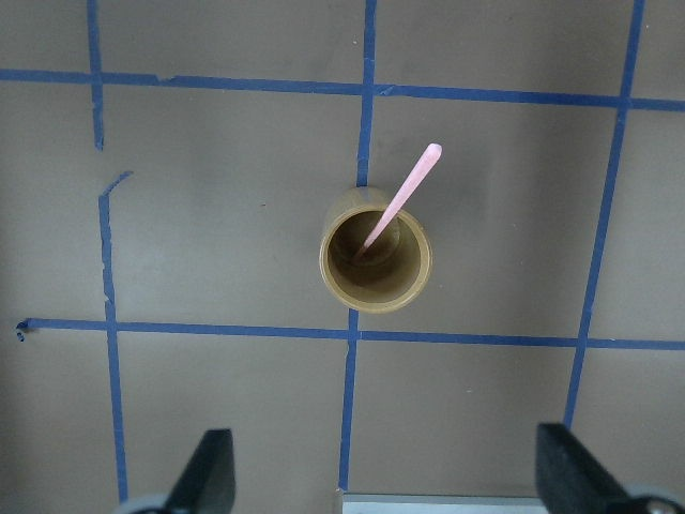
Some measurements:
Point <233, 303> is less than 700 mm from camera, true?
yep

Which is nearest the camera out of point <367, 497> and point <274, 170>?
point <274, 170>

Distance to point <423, 114> exceeds distance to point <371, 302> by how much?
83 mm

What's the z-distance of point <146, 29> from the camera?
436 mm

Find the distance between point <54, 77> and point <423, 114>.
334 mm

How much distance separates the camera from point <54, 77>?
445 mm

Taking depth into account, what's the distance between point <371, 302> and point <274, 170>?
172 mm

